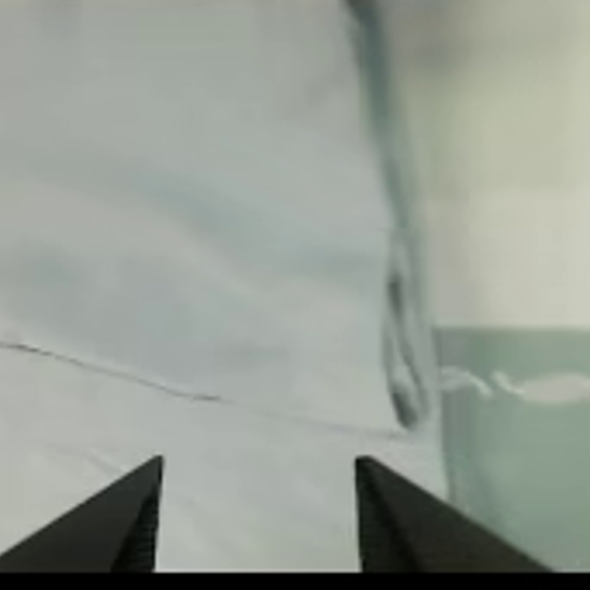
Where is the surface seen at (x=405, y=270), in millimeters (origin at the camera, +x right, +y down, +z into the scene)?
(33, -7, 242)

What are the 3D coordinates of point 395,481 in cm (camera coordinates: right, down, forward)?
(2.2, 4.2, 17.7)

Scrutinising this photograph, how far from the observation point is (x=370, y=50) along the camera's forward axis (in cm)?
21.3

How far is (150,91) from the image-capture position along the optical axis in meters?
0.256

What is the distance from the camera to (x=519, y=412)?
24.7cm

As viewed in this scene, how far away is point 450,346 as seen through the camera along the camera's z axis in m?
0.248

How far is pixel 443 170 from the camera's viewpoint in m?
0.220

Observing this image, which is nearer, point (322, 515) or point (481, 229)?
point (481, 229)

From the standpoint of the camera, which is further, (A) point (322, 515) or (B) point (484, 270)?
(A) point (322, 515)

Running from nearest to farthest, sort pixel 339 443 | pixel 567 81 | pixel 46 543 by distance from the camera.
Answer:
pixel 46 543
pixel 567 81
pixel 339 443

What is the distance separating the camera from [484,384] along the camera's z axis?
0.248m

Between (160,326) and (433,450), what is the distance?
0.115 meters

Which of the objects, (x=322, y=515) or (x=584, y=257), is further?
(x=322, y=515)

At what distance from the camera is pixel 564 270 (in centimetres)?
21.7

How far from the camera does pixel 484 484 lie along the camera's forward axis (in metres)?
0.267

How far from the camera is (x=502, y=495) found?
0.873 feet

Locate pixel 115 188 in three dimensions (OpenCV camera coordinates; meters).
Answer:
(-0.065, -0.039, 0.284)

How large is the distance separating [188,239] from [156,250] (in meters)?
0.017

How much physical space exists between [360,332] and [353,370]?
0.016 m

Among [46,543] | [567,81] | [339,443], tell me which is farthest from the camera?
[339,443]

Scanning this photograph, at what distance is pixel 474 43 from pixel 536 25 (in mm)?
15

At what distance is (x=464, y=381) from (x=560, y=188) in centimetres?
7.2

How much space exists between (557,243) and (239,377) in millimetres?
133
